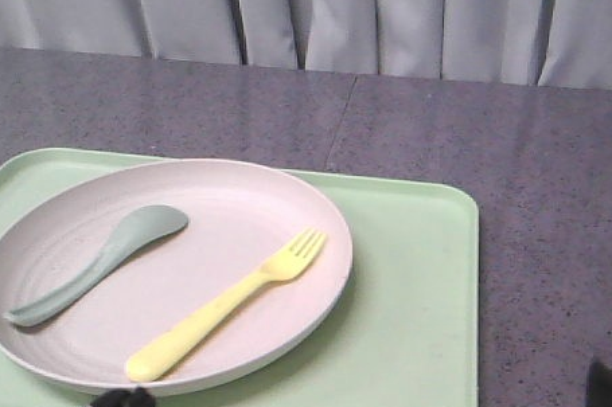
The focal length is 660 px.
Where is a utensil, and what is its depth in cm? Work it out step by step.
Pixel: (145, 224)
Endpoints: (10, 320), (174, 208)
Span in pixels = √((174 − 10)² + (320 − 208)²) = 199 px
Actual span ≈ 13.3 cm
Depth = focal length × actual span ÷ span in pixels = 660 × 13.3 ÷ 199 = 44.1 cm
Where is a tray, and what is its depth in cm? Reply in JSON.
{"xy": [373, 399], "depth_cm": 35.9}
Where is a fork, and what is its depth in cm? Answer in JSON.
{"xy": [285, 265], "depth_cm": 44.2}
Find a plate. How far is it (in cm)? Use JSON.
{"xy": [244, 208], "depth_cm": 49.1}
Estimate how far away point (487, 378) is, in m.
0.38
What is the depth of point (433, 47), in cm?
70.4
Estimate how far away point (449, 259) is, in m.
0.46
